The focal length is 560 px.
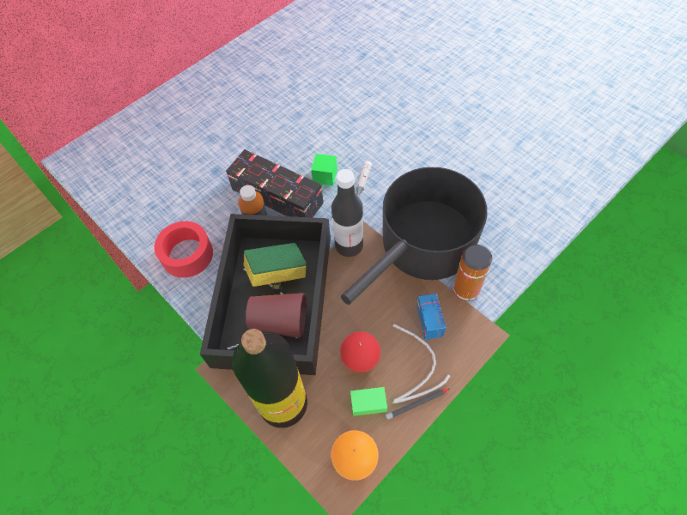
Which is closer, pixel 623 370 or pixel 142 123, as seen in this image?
pixel 142 123

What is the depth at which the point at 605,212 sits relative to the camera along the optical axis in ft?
6.553

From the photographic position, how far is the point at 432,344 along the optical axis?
105.9 centimetres

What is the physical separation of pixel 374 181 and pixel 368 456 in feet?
1.997

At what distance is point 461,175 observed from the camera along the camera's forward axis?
111.3cm

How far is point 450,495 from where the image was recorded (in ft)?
5.090

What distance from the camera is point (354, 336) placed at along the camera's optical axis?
3.304 ft

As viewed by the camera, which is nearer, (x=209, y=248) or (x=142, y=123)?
(x=209, y=248)

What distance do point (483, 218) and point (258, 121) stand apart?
608 millimetres

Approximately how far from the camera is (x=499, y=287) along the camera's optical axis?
1116 mm

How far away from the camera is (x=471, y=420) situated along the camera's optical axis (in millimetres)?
1652

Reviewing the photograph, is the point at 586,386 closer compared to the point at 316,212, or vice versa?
the point at 316,212

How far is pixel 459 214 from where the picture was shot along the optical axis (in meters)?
1.199

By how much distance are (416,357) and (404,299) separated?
12.0 centimetres

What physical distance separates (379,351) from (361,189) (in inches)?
15.45

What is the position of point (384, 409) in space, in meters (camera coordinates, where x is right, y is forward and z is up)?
(0.072, 0.984, -0.268)

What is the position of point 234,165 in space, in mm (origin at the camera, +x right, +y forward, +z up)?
(-234, 1208, 199)
